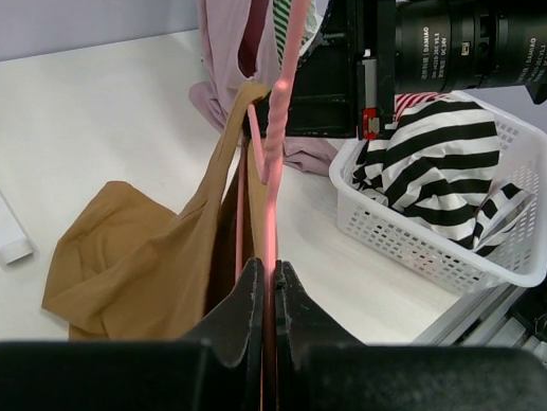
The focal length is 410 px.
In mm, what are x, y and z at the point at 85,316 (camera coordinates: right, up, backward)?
(-185, -108, -402)

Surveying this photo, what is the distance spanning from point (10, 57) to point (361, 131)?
65.3cm

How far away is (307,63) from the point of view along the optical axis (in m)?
0.268

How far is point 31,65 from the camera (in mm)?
666

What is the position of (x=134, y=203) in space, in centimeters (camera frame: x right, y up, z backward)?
(-17.3, 0.2, -51.7)

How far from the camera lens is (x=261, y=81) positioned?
500 mm

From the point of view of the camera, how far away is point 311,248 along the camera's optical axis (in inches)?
21.03

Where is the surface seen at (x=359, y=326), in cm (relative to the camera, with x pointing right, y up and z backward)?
(9.9, -14.0, -47.2)

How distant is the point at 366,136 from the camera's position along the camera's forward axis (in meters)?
0.264

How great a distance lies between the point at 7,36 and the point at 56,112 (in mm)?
163

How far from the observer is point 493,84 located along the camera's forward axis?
0.251m

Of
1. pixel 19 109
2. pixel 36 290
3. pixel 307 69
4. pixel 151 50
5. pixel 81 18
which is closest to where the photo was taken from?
pixel 307 69

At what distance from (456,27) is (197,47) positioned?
65.6 centimetres

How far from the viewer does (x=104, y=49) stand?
73.5cm

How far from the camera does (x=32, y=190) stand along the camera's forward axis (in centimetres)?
50.8

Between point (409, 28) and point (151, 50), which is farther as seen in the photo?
point (151, 50)

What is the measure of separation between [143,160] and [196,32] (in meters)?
0.389

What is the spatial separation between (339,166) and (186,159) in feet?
0.751

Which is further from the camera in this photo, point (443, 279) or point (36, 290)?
point (443, 279)

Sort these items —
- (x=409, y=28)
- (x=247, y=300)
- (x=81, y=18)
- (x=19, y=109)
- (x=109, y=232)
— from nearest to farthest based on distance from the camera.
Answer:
(x=247, y=300), (x=409, y=28), (x=109, y=232), (x=19, y=109), (x=81, y=18)

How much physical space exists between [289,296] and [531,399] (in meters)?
0.073

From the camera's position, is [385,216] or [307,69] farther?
[385,216]

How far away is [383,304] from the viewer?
1.637 ft
